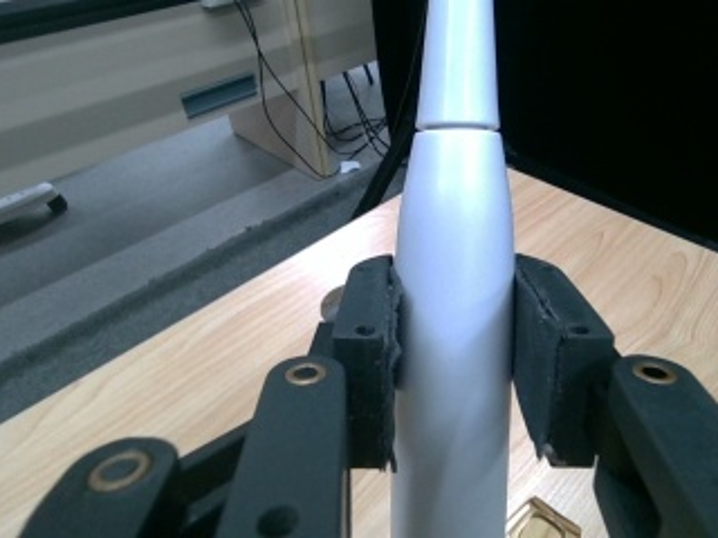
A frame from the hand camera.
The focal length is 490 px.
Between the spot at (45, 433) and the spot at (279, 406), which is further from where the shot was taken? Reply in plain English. The more distant is the spot at (45, 433).
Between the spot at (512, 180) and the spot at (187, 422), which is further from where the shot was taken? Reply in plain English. The more distant is the spot at (512, 180).
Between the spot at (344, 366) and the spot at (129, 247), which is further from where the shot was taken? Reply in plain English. The more distant is the spot at (129, 247).
